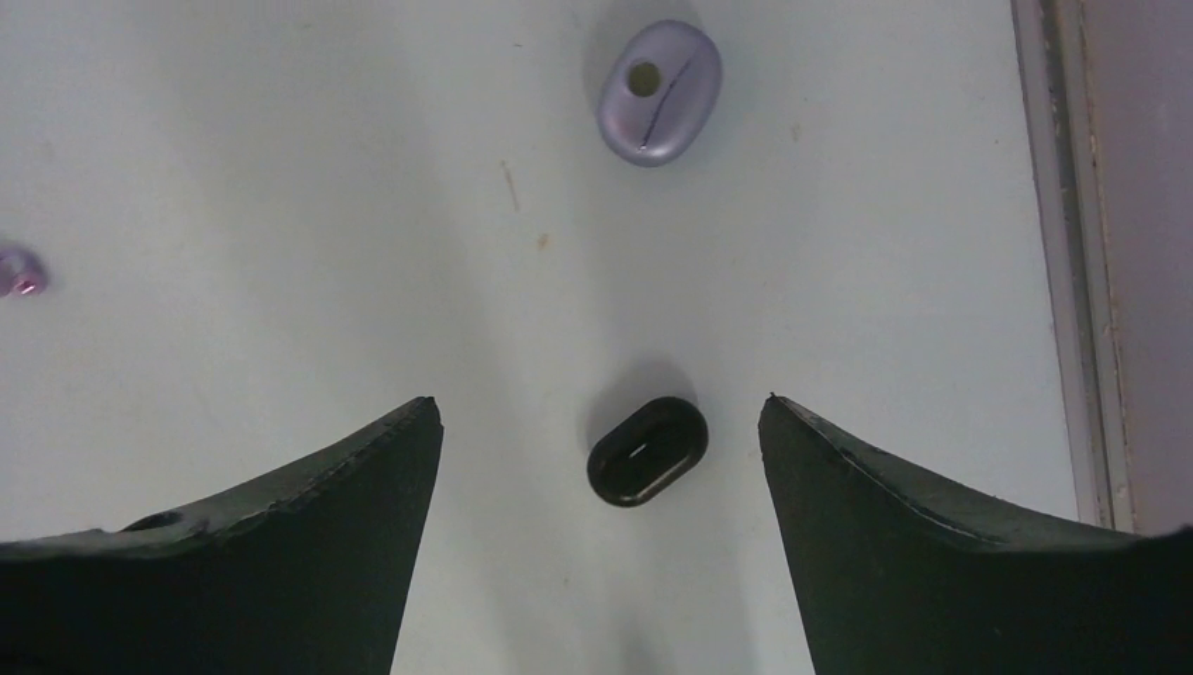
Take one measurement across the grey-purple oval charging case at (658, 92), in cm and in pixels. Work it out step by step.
Physical span: about 4.7 cm
Edge pixels: (612, 69), (708, 117)
Span in pixels = sqrt((708 - 612)^2 + (117 - 69)^2) = 107 px
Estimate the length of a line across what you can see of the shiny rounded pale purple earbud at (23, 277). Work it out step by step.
Physical span: about 2.4 cm
Edge pixels: (23, 248), (23, 294)
Span in pixels = 294 - 248 = 46 px
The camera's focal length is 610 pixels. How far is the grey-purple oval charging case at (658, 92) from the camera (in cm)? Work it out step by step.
Depth = focal length * physical span / span in pixels = 610 * 4.7 / 107 = 26.8 cm
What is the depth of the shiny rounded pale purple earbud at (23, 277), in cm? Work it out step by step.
Depth = focal length * physical span / span in pixels = 610 * 2.4 / 46 = 31.8 cm
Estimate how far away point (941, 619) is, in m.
0.071
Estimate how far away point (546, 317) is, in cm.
30.8
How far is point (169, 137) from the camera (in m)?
0.301
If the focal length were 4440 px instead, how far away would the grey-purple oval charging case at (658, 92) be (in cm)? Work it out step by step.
Depth = focal length * physical span / span in pixels = 4440 * 4.7 / 107 = 195.0 cm
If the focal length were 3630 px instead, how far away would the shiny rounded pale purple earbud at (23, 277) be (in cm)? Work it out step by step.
Depth = focal length * physical span / span in pixels = 3630 * 2.4 / 46 = 189.4 cm
